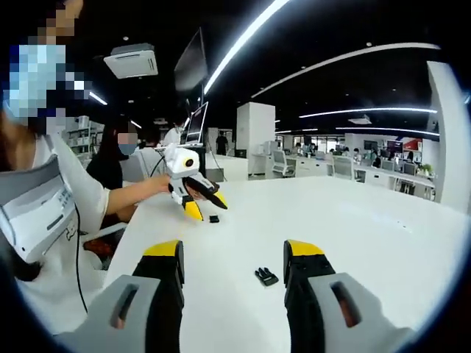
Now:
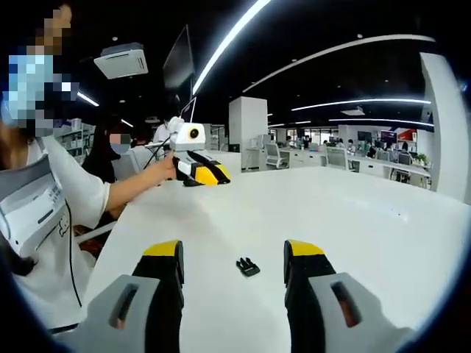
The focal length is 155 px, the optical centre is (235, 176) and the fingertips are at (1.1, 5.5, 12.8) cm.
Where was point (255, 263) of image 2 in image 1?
[273, 273]
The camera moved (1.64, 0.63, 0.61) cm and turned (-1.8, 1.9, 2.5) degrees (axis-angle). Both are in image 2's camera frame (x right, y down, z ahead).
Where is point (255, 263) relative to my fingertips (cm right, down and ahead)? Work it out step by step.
Same point in image 1: (273, 273)
Lens distortion: too large to triangulate
Estimated depth ≈ 18.4 cm
Right of the camera ≈ 2.8 cm
Down from the camera ≈ 11.8 cm
Offset = (right, down, depth) − fingertips = (2.8, 11.8, 18.4) − (1.1, 5.5, 12.8) = (1.7, 6.3, 5.6) cm
Between the fingers? no
